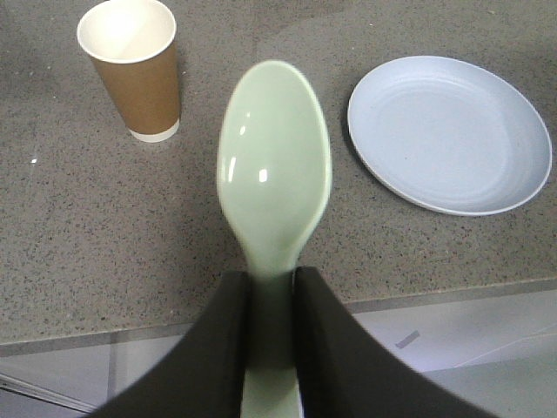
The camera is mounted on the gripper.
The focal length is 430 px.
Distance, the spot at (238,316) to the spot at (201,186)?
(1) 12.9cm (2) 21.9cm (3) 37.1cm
3
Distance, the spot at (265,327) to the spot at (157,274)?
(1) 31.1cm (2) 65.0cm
1
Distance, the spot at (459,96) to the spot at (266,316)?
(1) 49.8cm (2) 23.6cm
1
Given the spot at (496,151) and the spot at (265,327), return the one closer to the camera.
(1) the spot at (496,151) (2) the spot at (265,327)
2
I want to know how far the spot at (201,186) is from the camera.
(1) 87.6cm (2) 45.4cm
2
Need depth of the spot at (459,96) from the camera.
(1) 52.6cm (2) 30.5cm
1
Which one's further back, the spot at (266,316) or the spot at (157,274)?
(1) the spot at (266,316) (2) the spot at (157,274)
2
